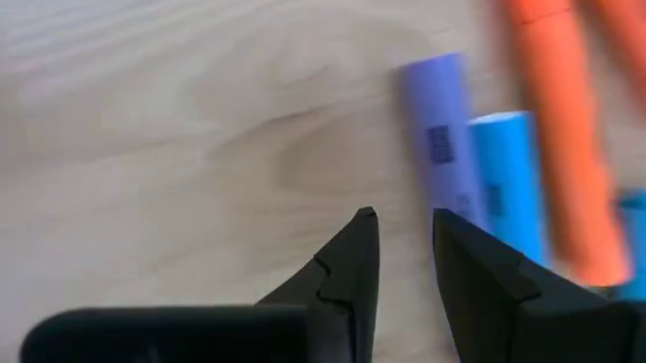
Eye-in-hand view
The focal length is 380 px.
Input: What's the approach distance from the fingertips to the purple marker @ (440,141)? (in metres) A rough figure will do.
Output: Approximately 0.02 metres.
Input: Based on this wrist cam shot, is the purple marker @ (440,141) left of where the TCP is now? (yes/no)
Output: No.
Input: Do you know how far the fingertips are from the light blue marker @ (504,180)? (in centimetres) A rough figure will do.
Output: Approximately 4 centimetres.
